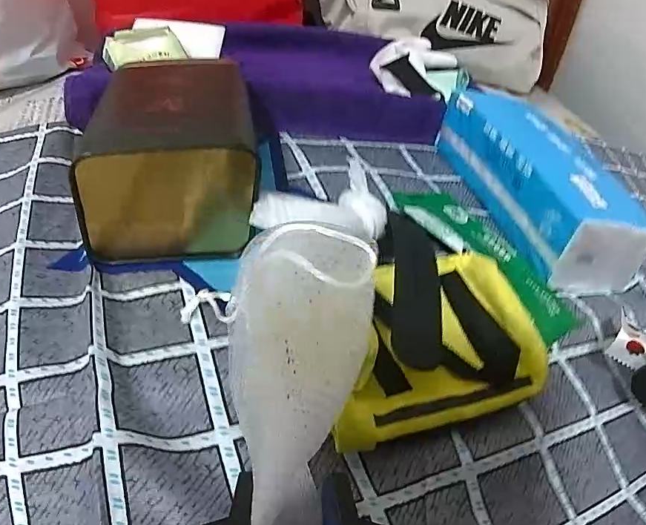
the spot at x=8, y=287 camera depth	173 mm
camera range to the spot at x=35, y=248	194 mm
which nearer the spot at x=303, y=153 vs the spot at x=337, y=497	the spot at x=337, y=497
the spot at x=630, y=269 vs the spot at x=110, y=176 farther	the spot at x=630, y=269
the spot at x=18, y=230 depth	198 mm
